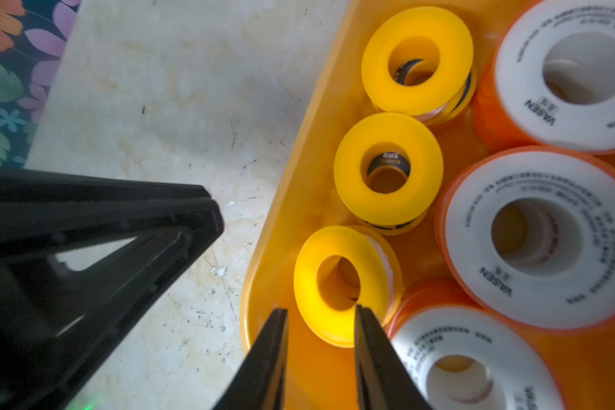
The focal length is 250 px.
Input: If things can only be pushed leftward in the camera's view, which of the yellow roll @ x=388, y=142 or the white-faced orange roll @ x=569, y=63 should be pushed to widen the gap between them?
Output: the yellow roll
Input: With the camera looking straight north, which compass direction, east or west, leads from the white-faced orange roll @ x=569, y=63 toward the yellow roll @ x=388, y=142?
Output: west
